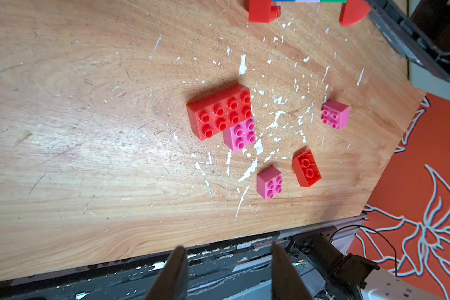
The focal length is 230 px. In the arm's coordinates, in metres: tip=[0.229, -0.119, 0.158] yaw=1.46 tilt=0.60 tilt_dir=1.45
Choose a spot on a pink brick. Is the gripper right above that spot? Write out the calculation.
Pink brick: pixel (240, 134)
Going straight down, the gripper lands at: (133, 125)
Offset right in the picture ≈ 0.099 m
Offset up in the picture ≈ -0.028 m
Picture right, in the arm's axes = (cos(yaw), sin(yaw)) = (cos(1.46), sin(1.46)) = (0.111, 0.994)
Picture up, in the arm's axes = (-sin(yaw), cos(yaw)) = (-0.994, 0.111)
Move = offset right * picture right + offset up * picture up = 0.099 * (0.111, 0.994) + (-0.028) * (-0.994, 0.111) = (0.039, 0.095) m
New position = tip + move = (0.229, -0.119) + (0.039, 0.095) = (0.268, -0.024) m
Length of the move = sqrt(0.039^2 + 0.095^2) = 0.103 m
Lined up (within 0.02 m)? 0.103 >= 0.02, so no
